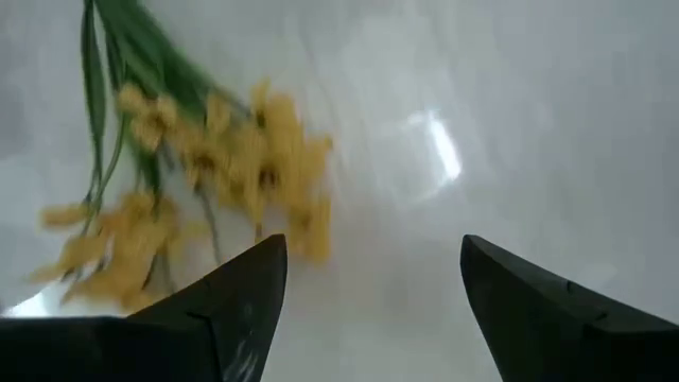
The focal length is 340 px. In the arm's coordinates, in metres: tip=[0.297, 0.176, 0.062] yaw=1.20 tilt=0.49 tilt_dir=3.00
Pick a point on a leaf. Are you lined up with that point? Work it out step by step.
Leaf: at (92, 75)
Going straight down, the gripper lands at: (380, 243)
Gap right in the image: about -0.157 m
Gap up in the image: about 0.090 m
Image right, in the arm's axes = (cos(yaw), sin(yaw)) = (cos(1.20), sin(1.20)) = (0.362, 0.932)
Image up, in the arm's axes = (-sin(yaw), cos(yaw)) = (-0.932, 0.362)
Move = gap right * image right + gap up * image up = -0.157 * (0.362, 0.932) + 0.090 * (-0.932, 0.362) = (-0.141, -0.114) m
Target = tip + move = (0.297, 0.176) + (-0.141, -0.114) = (0.156, 0.062) m
Distance to move = sqrt((-0.141)^2 + (-0.114)^2) = 0.181 m
Lined up (within 0.02 m)? 0.181 >= 0.02, so no
